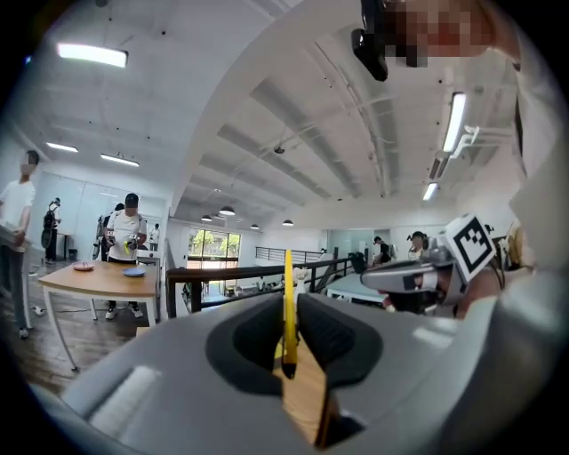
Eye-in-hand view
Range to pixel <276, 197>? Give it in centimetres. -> 665.5
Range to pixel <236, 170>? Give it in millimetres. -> 4323
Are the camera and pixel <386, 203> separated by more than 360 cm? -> Yes.
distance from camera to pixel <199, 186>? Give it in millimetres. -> 4711
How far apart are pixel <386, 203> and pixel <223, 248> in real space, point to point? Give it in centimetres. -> 861.3
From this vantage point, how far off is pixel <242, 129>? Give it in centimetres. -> 265.9
